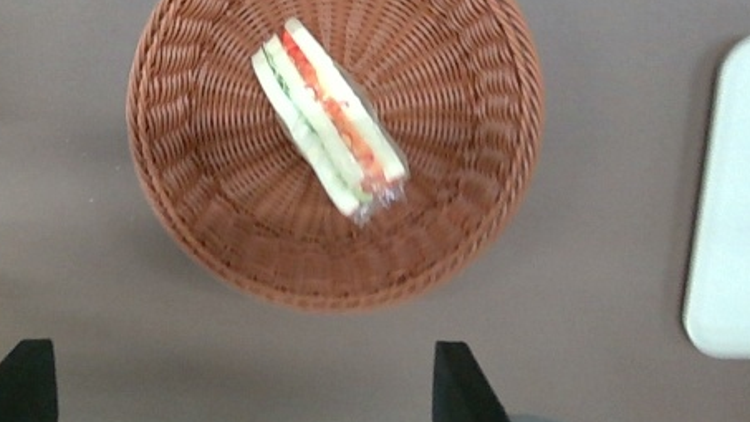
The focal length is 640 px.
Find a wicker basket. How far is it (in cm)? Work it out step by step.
Position in the image: (197, 12)
Edges: (126, 105), (542, 105)
Size in the image = 542 - 126 = 416 px
Actual size: about 29.1 cm
Distance = focal length * actual size / size in the image = 640 * 29.1 / 416 = 44.8 cm
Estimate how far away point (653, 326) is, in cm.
54.1
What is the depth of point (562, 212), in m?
0.522
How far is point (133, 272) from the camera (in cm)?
54.1
